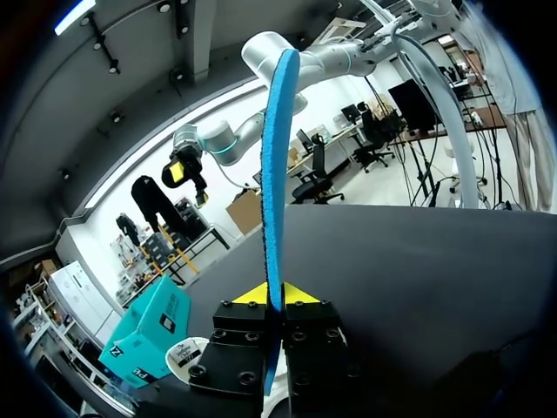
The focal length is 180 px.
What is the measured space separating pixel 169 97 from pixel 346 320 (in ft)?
12.195

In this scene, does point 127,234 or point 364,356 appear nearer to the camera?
point 364,356

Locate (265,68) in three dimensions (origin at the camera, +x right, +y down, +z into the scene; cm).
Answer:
(-2.7, -33.1, 32.2)

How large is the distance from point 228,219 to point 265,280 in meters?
2.807

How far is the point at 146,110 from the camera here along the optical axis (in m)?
2.253

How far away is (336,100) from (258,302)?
16.300ft

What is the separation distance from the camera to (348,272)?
337 millimetres

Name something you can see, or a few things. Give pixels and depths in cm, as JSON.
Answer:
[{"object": "insole", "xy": [277, 166], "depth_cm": 7.6}]

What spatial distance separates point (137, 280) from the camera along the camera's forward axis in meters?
2.345

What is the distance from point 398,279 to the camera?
0.789 feet

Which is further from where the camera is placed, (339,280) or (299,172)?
(299,172)

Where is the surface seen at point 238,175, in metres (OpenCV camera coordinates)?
(-0.678, -0.685, 3.208)

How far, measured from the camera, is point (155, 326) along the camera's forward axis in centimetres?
34.3

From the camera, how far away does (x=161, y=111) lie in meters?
2.381

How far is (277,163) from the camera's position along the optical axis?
75 mm

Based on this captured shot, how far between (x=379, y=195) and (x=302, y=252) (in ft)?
6.497

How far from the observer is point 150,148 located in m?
2.537

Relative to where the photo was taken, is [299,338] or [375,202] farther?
[375,202]
